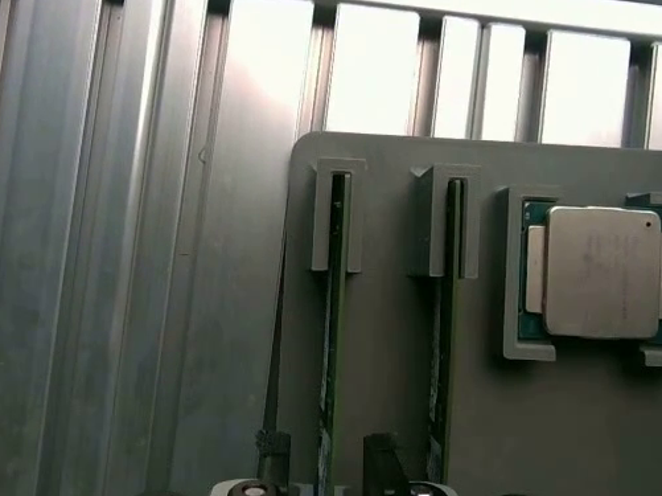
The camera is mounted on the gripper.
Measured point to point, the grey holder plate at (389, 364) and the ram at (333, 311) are 3.2 cm apart.
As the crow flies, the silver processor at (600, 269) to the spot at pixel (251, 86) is 13.6 cm.
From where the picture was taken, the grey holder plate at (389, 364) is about 18.2 cm away.
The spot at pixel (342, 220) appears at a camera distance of 16.1 cm.
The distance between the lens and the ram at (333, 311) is 16.6 cm.
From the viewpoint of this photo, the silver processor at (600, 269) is 17.4 cm away.
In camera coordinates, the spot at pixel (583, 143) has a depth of 19.7 cm.
